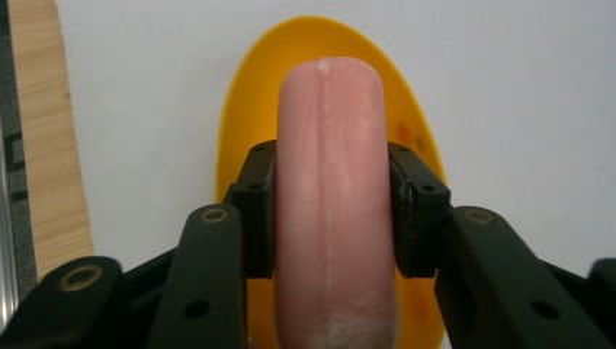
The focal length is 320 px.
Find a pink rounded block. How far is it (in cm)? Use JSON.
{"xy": [334, 281], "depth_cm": 7.5}
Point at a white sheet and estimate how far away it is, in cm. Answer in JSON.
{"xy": [506, 61], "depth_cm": 17.6}
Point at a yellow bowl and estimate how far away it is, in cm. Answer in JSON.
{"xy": [307, 38], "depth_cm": 12.0}
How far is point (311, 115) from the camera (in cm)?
8.7
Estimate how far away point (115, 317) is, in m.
0.06
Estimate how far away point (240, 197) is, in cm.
8.0
